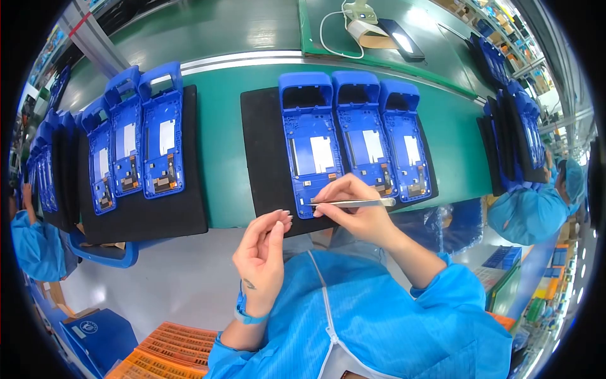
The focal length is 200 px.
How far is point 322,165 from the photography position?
0.292 m

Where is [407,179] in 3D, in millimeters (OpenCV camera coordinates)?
(177, -13, 312)

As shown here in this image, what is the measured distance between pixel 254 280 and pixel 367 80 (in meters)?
0.339

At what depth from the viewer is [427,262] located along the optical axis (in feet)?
0.823

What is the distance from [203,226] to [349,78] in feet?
1.051

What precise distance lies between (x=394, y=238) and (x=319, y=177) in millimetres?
139

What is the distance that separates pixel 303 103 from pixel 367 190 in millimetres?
188

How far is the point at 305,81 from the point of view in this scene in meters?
0.259

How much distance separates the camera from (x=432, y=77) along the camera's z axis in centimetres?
39.0

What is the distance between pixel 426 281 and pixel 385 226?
158 mm

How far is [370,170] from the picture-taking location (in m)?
0.303

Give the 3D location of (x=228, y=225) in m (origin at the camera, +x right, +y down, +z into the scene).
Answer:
(-0.118, 0.058, 0.271)

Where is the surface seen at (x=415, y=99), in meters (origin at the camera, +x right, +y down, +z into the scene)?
(0.211, -0.168, 0.308)

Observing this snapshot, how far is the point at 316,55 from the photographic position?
0.327 m

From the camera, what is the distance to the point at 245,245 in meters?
0.214

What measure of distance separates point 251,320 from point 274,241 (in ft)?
0.419

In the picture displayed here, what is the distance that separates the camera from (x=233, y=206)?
0.894 feet

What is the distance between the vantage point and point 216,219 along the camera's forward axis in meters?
0.271
